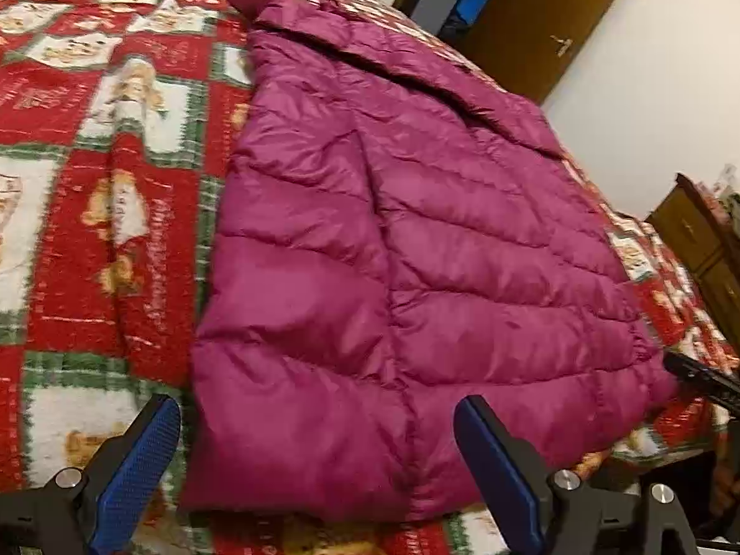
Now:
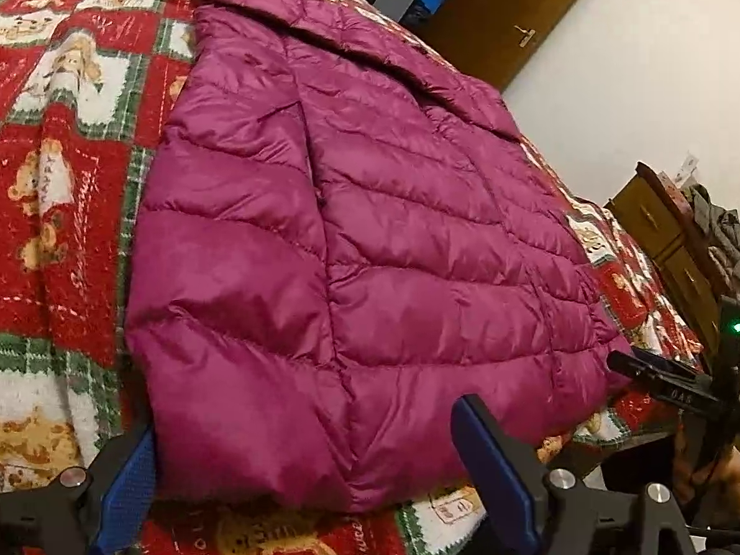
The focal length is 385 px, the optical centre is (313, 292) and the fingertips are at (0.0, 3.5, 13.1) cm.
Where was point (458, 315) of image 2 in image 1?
[508, 337]
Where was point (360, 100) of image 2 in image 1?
[412, 126]
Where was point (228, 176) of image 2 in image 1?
[296, 205]
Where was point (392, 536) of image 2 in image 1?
[441, 544]
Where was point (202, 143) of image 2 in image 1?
[270, 172]
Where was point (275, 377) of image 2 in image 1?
[342, 397]
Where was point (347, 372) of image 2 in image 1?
[409, 391]
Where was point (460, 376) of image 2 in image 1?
[509, 395]
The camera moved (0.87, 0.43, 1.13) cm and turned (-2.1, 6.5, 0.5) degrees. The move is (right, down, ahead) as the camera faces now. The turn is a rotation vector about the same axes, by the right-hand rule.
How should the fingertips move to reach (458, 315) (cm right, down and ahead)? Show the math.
Same point in image 1: (508, 337)
Lens distortion: too large to triangulate
Depth by eye ~ 17.8 cm
Right of the camera ~ 7.0 cm
Down from the camera ~ 1.1 cm
Offset = (right, down, depth) - fingertips = (7.0, 1.1, 17.8) - (0.0, 3.5, 13.1) = (7.0, -2.4, 4.7) cm
Between the fingers? no
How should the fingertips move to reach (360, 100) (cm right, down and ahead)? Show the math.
Same point in image 1: (412, 126)
Lens distortion: too large to triangulate
Depth by eye ~ 25.4 cm
Right of the camera ~ 3.4 cm
Down from the camera ~ -14.0 cm
Offset = (right, down, depth) - fingertips = (3.4, -14.0, 25.4) - (0.0, 3.5, 13.1) = (3.4, -17.5, 12.3) cm
Between the fingers? no
